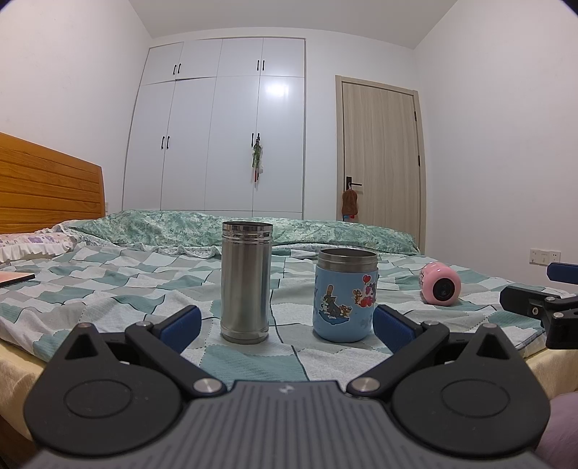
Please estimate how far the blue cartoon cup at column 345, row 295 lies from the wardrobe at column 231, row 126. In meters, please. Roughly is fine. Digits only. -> 2.3
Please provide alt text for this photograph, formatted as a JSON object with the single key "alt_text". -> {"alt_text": "A black gripper faces several cylindrical objects on a patterned bedspread, with tall white cupboards and a closed door in the background."}
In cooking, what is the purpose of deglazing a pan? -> Loosening browned residue to make a sauce
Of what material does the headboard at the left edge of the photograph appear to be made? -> The headboard appears to be made of wood.
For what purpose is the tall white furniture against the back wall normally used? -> Storing clothes and belongings
